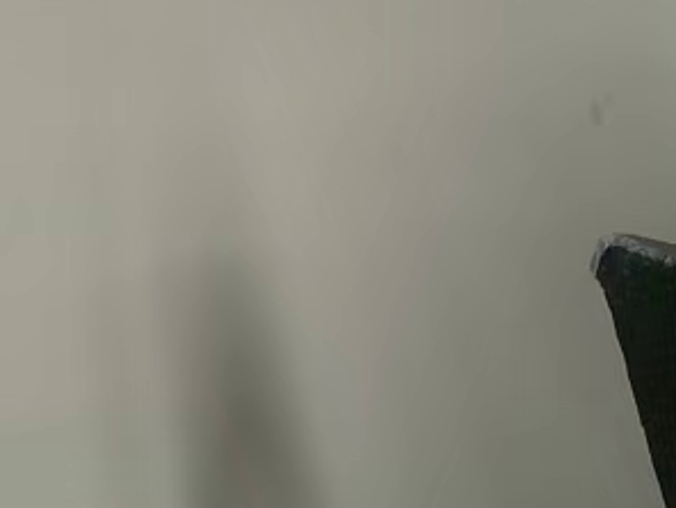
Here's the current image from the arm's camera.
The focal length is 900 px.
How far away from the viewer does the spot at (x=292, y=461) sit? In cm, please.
16.6 cm
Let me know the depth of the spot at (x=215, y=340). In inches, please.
7.0 in
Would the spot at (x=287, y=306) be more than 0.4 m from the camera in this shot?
No
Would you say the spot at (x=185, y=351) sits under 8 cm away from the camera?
No
